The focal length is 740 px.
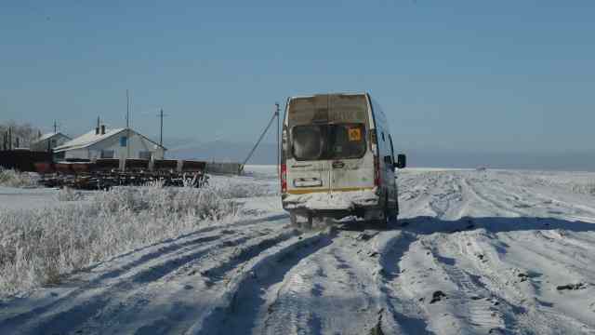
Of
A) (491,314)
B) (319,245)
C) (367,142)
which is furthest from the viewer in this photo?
(367,142)

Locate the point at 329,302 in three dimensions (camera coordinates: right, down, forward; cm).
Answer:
(30, 125, 684)

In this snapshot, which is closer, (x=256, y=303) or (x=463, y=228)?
(x=256, y=303)

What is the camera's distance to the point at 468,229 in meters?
14.7

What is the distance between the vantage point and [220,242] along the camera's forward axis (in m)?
12.3

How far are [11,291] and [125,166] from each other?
41.7 metres

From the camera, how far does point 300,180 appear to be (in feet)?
48.9

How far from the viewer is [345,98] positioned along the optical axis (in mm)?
14773

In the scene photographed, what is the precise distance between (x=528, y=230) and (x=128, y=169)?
3185cm

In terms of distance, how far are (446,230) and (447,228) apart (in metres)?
0.45

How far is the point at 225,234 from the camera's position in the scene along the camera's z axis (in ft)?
45.9

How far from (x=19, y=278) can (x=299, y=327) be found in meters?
4.90

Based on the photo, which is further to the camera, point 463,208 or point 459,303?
point 463,208

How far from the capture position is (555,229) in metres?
14.4

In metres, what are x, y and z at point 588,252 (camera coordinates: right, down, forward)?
(4.16, 1.22, 10.59)

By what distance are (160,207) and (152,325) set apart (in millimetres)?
16246

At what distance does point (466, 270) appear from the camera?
8922mm

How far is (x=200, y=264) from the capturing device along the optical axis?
368 inches

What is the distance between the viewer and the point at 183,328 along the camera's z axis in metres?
5.72

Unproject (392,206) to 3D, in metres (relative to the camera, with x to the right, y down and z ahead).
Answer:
(2.15, 0.87, 16.70)

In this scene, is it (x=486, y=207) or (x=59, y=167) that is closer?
(x=486, y=207)

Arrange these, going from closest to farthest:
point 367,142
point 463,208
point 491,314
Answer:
point 491,314, point 367,142, point 463,208

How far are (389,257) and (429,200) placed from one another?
15.9m
